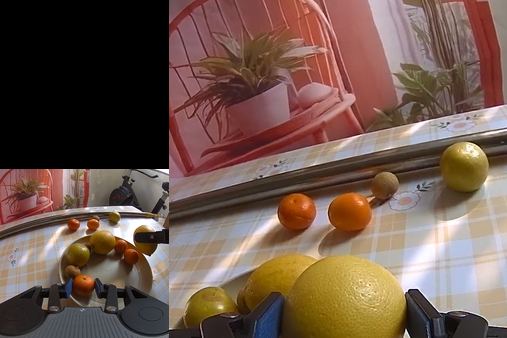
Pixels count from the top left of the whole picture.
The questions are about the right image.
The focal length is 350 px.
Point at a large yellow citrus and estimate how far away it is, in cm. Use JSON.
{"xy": [344, 311], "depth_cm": 11.4}
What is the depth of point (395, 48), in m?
0.78
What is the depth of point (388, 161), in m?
0.37
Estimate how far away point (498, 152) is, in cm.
33.0
